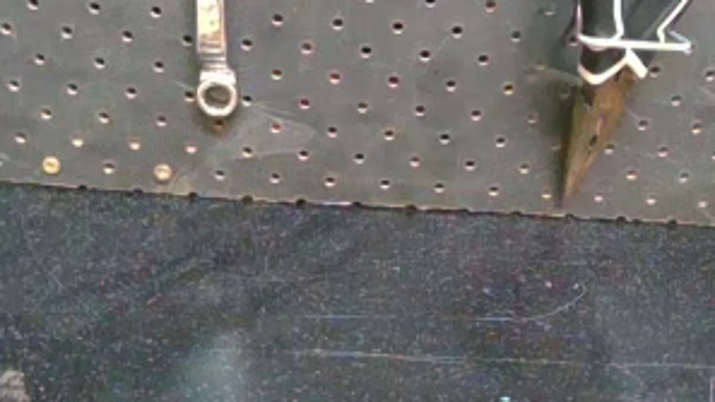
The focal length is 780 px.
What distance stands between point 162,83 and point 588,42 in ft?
0.61

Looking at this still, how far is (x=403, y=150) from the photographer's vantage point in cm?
36.7

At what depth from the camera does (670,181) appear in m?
0.37

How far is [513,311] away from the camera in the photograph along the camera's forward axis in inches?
13.02

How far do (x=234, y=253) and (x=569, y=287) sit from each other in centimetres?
14.8

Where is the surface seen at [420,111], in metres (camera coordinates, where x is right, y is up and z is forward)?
(0.029, 0.041, 0.357)

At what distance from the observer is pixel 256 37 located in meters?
0.34

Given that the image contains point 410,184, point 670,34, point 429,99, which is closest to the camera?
point 670,34

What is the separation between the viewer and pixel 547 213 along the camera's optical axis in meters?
0.38

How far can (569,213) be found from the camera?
1.256 feet

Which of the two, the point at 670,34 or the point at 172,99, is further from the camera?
the point at 172,99

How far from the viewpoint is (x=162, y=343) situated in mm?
308

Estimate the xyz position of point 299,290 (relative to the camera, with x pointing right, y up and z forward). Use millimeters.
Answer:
(-24, -37, 335)

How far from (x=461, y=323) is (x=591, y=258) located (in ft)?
0.26

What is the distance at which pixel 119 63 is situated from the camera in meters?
0.35

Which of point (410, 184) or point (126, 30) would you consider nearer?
point (126, 30)

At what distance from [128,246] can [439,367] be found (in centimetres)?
14.6

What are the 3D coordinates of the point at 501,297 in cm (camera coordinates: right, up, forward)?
(6.2, -4.1, 33.7)

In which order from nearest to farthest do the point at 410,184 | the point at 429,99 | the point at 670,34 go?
the point at 670,34 < the point at 429,99 < the point at 410,184

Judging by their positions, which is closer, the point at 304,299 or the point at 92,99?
the point at 304,299

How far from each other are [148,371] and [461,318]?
0.12m

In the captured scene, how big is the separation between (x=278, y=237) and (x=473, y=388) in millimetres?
116

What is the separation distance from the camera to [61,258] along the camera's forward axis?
1.124 ft
